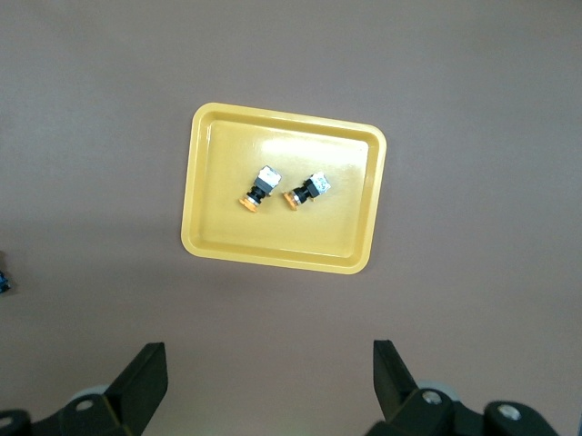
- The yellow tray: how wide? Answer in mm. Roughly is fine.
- Around 331 millimetres
